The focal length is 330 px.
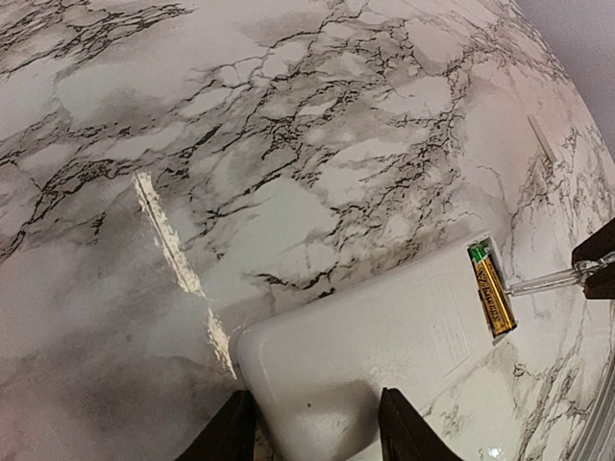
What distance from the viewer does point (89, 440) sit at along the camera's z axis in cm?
7.3

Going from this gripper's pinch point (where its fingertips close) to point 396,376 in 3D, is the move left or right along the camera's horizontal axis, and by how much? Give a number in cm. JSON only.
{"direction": "right", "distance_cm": 2.7}

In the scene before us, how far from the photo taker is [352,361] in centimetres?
9.5

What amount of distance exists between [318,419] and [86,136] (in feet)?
0.41

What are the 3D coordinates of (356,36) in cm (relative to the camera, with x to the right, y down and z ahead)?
(2.5, -11.8, 16.5)

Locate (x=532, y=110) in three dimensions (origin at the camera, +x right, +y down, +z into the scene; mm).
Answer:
(207, -119, 243)

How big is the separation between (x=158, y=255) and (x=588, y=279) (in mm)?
176

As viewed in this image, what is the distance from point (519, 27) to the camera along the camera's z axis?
0.32 m

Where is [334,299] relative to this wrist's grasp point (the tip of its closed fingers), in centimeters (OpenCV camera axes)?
(0.6, -3.4, 0.7)

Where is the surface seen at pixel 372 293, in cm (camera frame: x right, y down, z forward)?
(1.9, 1.8, 10.4)

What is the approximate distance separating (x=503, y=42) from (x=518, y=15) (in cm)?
18.6

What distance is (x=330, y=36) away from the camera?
0.512 feet

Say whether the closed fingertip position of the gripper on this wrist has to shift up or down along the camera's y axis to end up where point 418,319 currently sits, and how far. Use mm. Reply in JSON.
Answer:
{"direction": "up", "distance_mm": 24}

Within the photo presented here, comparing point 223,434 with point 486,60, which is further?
point 486,60

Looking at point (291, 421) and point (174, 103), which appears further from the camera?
point (174, 103)

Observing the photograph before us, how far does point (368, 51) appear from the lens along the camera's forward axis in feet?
0.54

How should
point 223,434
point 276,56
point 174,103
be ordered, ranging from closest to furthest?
point 223,434, point 174,103, point 276,56

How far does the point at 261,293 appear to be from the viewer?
0.11m

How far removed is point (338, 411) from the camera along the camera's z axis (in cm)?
9.0

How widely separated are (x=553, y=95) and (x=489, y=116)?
20.1 cm

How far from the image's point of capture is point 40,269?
0.266 ft

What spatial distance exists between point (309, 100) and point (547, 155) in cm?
22.8

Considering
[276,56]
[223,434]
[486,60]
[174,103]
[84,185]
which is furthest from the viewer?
[486,60]

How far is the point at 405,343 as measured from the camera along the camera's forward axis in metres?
0.10

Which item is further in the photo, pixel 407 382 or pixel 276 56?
pixel 276 56

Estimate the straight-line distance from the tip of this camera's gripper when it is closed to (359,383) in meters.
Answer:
0.01

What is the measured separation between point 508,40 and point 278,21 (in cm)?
29.8
